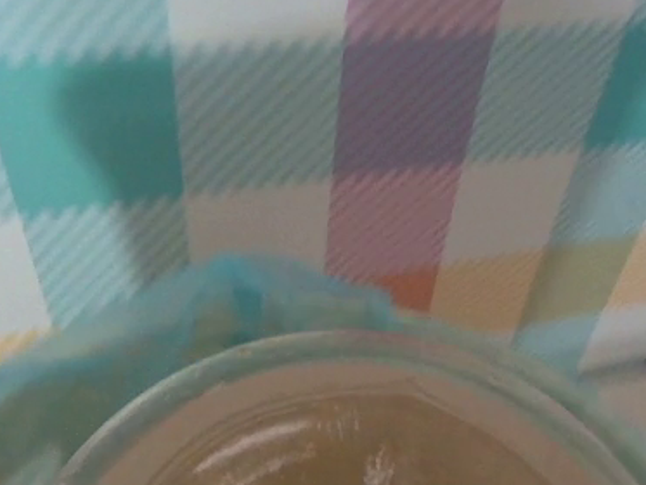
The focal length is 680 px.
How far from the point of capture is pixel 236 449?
0.222 ft

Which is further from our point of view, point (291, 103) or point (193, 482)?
point (291, 103)

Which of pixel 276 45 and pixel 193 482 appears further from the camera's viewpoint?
pixel 276 45

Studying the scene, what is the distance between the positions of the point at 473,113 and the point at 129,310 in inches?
9.83

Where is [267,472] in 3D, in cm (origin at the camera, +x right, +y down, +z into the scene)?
(-0.6, 2.3, 6.8)

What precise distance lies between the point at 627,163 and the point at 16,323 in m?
0.42

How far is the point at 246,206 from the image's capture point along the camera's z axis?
0.41m

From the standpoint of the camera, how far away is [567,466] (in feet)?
0.22

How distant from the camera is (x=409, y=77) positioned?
14.96 inches

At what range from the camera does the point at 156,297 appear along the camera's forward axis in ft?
0.82

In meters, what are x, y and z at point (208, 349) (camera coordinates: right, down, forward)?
(-0.043, 0.041, 0.258)

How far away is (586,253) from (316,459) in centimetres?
50.9

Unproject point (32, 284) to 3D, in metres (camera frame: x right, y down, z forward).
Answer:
(-0.169, 0.025, 0.396)

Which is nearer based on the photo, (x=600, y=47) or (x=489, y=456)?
(x=489, y=456)

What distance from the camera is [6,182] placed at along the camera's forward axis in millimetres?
350

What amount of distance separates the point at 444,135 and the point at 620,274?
250 millimetres

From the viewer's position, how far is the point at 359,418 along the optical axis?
70mm

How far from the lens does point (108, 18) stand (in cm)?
31.3

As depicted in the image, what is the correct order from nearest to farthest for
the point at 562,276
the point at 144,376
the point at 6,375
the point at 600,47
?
the point at 6,375 → the point at 144,376 → the point at 600,47 → the point at 562,276

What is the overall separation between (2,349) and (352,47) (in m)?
0.28

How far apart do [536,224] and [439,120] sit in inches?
5.32

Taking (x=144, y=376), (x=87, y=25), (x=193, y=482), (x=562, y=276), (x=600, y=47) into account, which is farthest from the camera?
(x=562, y=276)

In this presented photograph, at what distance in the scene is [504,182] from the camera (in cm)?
45.5
